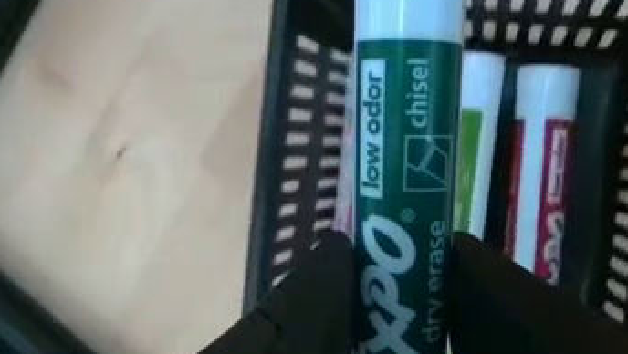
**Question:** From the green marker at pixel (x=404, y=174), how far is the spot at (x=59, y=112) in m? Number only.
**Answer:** 0.195

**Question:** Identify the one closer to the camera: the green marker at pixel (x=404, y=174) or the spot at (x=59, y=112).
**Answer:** green marker at pixel (x=404, y=174)

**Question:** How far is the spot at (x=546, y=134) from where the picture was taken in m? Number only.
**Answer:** 0.172

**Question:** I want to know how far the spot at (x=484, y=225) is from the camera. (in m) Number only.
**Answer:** 0.176

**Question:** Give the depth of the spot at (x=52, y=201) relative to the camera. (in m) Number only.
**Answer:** 0.247

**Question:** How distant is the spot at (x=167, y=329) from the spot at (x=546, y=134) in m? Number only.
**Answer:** 0.157

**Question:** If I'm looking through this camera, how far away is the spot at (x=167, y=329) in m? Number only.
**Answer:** 0.233

